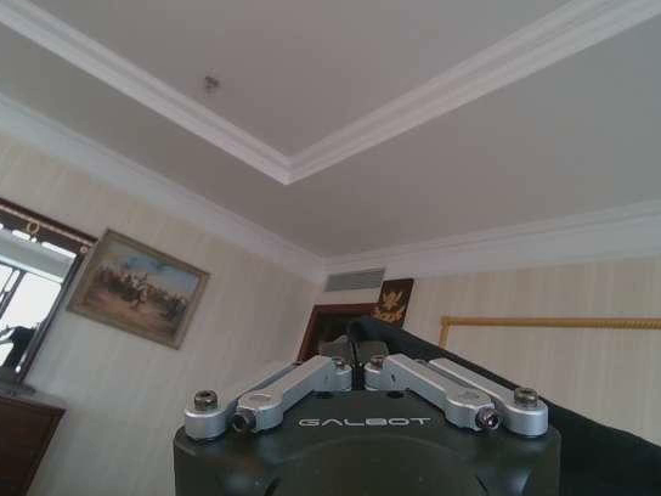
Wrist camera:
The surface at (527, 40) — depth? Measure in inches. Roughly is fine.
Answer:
That's 62 inches.
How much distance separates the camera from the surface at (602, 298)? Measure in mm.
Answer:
It's roughly 2112 millimetres from the lens.
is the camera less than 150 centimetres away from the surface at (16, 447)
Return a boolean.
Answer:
false
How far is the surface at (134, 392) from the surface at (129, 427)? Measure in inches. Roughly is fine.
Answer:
9 inches
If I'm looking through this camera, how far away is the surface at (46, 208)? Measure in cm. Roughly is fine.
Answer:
305 centimetres, roughly.
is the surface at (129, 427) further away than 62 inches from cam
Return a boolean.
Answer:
true
